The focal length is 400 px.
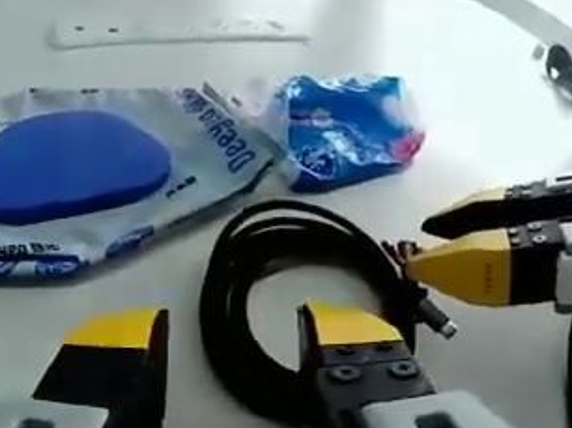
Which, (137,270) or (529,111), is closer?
(137,270)

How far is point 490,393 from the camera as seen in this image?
6.95 inches

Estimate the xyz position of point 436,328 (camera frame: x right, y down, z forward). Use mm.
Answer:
(74, 57, 179)

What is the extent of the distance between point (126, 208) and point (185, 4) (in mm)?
351

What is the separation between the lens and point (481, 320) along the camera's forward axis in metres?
0.210

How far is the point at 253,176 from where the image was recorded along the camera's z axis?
0.211 m

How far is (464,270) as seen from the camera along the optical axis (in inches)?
5.92

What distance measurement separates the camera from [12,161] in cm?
16.7

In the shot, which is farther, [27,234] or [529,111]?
[529,111]

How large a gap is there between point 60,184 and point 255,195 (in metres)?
0.108

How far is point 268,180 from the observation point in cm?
24.1

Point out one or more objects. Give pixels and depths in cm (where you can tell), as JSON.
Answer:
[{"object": "thin black wire", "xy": [571, 391]}, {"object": "blue tissue pack", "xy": [348, 126], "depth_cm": 28.4}, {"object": "coiled black cable", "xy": [228, 299]}, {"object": "blue lid", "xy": [62, 172], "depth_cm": 17.6}, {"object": "white power strip", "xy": [174, 32], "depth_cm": 35.8}]

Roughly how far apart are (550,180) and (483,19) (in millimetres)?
1255

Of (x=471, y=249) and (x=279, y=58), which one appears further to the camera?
(x=279, y=58)

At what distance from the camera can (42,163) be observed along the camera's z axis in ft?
0.571

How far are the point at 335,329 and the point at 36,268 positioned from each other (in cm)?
12.5

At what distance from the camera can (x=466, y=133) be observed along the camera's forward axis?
1.254 feet

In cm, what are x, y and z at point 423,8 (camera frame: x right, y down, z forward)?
(36.1, -48.5, 84.8)
